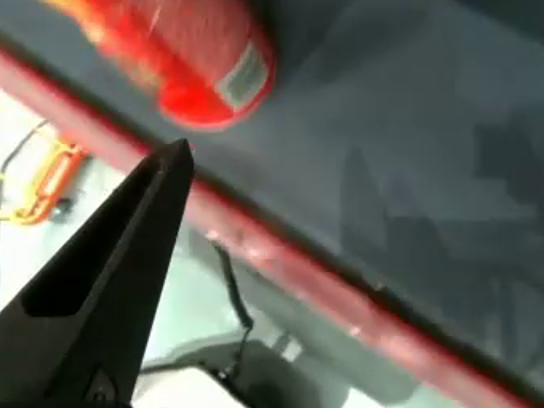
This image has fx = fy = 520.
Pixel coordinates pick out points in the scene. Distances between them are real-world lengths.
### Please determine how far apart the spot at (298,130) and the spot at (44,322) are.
around 21.2 centimetres

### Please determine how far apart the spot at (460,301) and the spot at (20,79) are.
around 27.7 centimetres

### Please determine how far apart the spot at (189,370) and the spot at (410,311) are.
around 89.2 centimetres

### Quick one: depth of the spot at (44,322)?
around 8.0 centimetres

